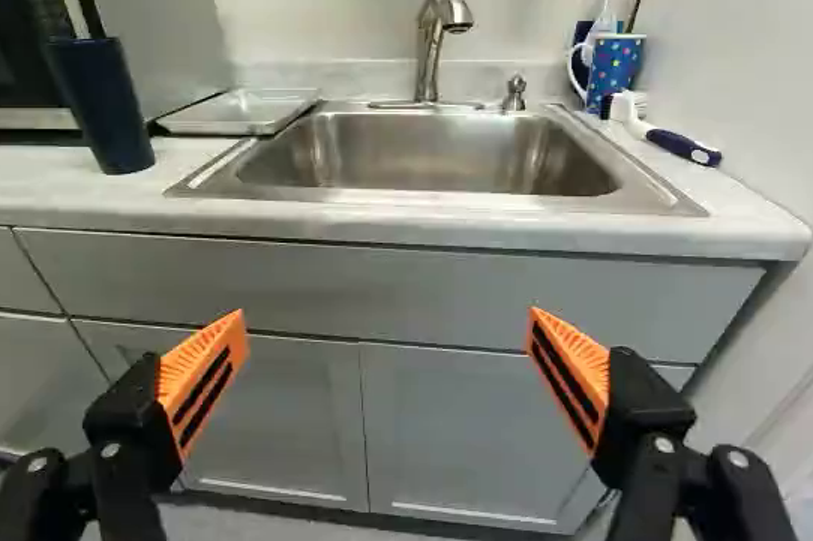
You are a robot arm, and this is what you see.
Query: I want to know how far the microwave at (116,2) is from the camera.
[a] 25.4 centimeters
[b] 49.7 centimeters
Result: b
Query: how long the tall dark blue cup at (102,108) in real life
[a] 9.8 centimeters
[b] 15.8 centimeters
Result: b
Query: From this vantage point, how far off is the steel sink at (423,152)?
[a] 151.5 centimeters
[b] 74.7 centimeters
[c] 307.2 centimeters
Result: b
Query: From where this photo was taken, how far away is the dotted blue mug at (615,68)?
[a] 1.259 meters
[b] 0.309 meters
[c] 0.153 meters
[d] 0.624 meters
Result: d
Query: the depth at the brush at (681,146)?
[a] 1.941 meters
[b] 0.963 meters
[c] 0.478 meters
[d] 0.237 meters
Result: c
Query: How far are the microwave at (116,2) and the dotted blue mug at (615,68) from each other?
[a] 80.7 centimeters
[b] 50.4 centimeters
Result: a
